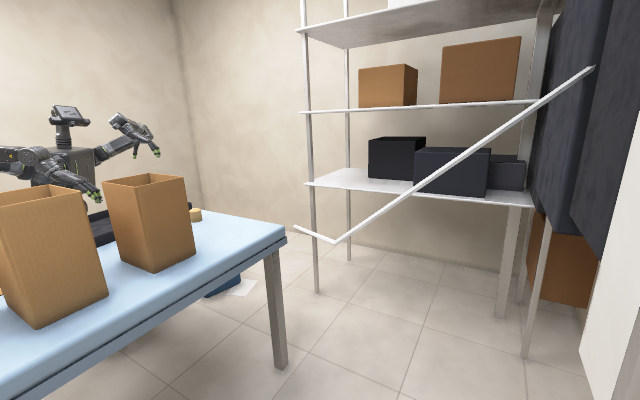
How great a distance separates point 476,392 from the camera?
1.334 metres

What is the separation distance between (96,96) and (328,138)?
225.8 cm

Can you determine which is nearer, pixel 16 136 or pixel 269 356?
pixel 269 356

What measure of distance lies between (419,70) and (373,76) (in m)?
0.713

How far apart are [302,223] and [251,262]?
198.6cm

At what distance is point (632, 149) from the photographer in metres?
0.351

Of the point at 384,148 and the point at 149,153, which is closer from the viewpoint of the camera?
the point at 384,148

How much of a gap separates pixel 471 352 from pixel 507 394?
0.815 feet

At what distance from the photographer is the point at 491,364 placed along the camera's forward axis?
1.477 meters

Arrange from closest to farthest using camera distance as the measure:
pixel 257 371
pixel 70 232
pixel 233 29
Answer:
pixel 70 232, pixel 257 371, pixel 233 29

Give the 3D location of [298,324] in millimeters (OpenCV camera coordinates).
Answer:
(-134, 778, 1818)

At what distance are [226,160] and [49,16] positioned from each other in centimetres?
189.7

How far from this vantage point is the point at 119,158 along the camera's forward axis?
3.015 meters

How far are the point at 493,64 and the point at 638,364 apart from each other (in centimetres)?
134.7

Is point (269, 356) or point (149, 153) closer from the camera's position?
point (269, 356)

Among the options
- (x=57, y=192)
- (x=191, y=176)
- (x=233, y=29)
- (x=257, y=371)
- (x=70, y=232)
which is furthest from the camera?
(x=191, y=176)

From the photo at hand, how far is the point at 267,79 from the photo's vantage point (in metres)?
2.922

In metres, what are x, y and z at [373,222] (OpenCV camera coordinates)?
(0.502, 0.211, 2.731)

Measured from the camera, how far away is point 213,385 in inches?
56.05

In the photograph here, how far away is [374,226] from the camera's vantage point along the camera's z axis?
273.7cm

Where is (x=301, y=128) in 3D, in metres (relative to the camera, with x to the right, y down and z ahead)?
(-0.182, -0.705, 2.868)

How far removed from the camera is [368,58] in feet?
7.770

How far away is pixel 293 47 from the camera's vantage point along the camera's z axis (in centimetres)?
268.5
